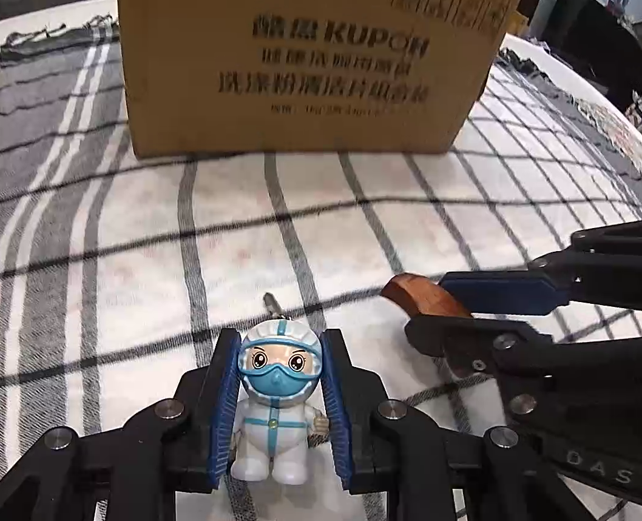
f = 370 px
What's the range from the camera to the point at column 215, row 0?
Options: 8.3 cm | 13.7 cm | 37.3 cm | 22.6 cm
13.7 cm
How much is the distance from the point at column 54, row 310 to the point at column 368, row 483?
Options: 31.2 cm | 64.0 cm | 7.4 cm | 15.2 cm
15.2 cm
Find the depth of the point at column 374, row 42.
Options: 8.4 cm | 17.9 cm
17.9 cm
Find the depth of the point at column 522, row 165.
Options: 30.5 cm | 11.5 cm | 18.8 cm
30.5 cm
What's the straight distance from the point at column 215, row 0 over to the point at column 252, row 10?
1.9 cm.
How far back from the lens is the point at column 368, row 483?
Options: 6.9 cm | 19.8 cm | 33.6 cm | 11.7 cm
6.9 cm
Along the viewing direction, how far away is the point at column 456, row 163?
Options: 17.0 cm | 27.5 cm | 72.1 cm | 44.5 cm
27.5 cm
